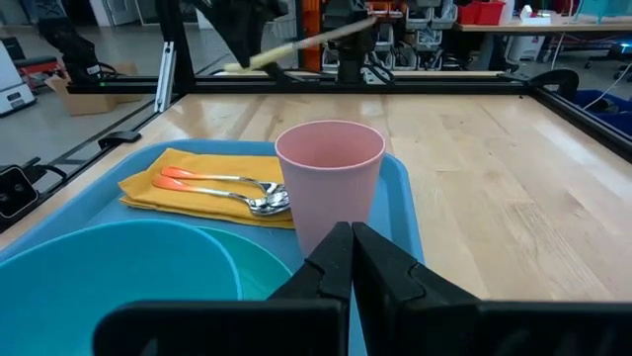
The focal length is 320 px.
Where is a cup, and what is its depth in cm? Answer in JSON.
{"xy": [330, 151], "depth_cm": 26.7}
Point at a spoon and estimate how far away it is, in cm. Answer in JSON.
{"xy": [269, 206], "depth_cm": 32.3}
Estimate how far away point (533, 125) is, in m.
0.504
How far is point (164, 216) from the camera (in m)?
0.330
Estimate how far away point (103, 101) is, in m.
2.678
